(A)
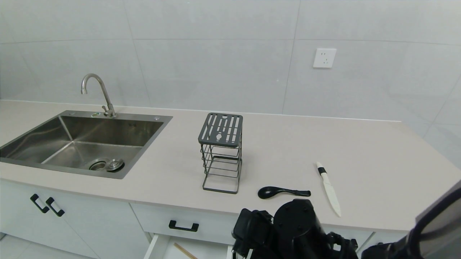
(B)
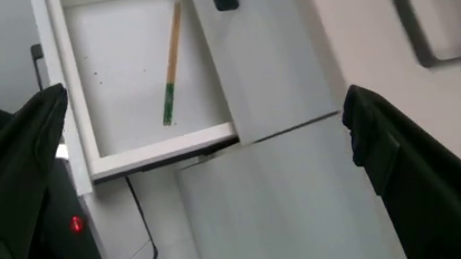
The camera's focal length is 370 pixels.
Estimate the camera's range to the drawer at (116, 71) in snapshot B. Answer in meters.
0.603 m from the camera.

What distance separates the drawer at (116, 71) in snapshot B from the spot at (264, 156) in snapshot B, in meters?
I get 0.330 m.

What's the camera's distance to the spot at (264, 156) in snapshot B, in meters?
The spot at (264, 156) in snapshot B sits about 0.409 m away.

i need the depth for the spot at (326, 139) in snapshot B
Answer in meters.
Roughly 0.295 m from the viewpoint.

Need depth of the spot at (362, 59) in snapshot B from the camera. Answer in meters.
0.249 m from the camera.

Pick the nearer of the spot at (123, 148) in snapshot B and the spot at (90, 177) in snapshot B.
Should be the spot at (90, 177) in snapshot B.

